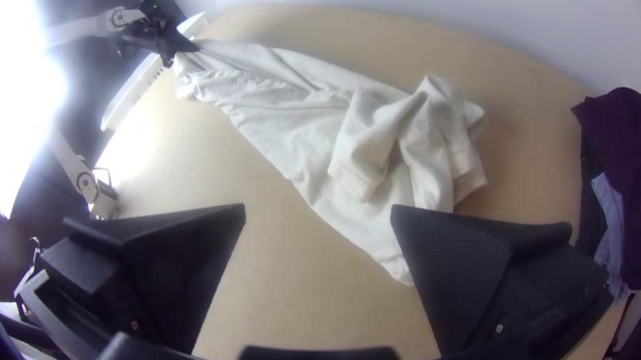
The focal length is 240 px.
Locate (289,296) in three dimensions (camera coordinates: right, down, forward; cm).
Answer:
(-3.4, 13.3, 24.9)

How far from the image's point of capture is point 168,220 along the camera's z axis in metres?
0.063

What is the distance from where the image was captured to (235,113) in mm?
371

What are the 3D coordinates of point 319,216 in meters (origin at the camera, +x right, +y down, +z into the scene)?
(-0.001, 0.042, 0.277)

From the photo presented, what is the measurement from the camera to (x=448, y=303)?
0.066 m

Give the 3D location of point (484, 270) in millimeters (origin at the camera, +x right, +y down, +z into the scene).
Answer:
(42, 25, 49)

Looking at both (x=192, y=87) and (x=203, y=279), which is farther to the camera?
(x=192, y=87)

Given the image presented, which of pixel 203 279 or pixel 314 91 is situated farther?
pixel 314 91

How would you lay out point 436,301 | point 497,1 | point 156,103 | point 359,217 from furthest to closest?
point 156,103 → point 497,1 → point 359,217 → point 436,301

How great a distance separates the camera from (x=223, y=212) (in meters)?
0.090

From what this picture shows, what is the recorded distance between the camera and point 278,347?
0.226m

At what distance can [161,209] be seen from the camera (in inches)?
13.89

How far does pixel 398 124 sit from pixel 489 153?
15.0cm

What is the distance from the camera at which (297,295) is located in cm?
24.8

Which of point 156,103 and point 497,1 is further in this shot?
point 156,103

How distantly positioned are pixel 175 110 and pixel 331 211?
0.431 m

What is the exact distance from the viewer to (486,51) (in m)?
0.297

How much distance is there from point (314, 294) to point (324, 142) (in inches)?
6.60

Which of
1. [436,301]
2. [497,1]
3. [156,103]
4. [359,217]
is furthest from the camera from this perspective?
[156,103]

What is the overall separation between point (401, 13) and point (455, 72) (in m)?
0.300

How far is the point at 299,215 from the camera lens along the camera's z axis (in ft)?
0.934

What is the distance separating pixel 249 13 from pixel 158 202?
1.887 feet

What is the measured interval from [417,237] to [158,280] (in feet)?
0.293
